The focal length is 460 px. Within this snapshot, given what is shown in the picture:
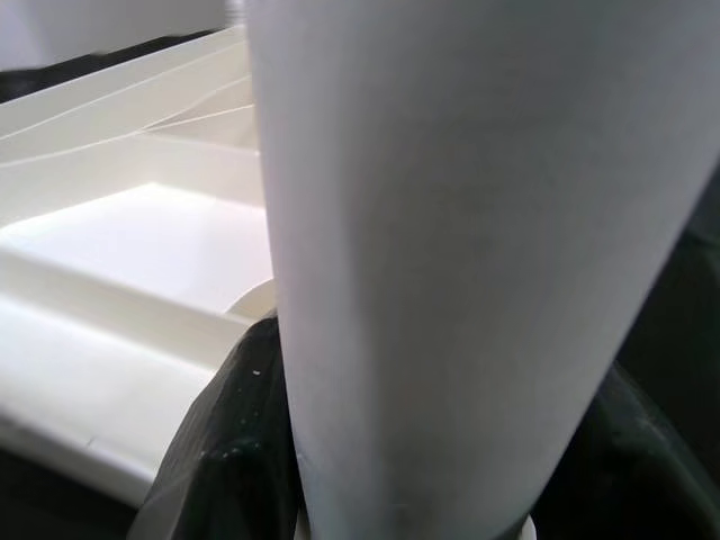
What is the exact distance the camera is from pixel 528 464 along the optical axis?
0.182 feet

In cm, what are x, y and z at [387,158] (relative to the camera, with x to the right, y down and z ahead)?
(0.3, -1.1, 4.7)

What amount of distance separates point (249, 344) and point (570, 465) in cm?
4.6

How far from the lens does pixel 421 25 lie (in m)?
0.04

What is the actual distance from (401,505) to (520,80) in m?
0.05

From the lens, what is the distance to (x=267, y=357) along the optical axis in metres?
0.06

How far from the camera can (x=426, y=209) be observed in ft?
0.16

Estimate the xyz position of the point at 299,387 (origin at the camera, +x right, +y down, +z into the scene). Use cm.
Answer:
(-0.8, 1.6, 5.9)

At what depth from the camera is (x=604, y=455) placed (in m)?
0.06

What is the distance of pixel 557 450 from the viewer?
0.06m

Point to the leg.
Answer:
(450,258)

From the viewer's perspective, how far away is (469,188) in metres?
0.05

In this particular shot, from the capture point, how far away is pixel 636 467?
0.06 metres

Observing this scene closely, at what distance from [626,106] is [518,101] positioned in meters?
0.01

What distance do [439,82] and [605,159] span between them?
1.8 cm
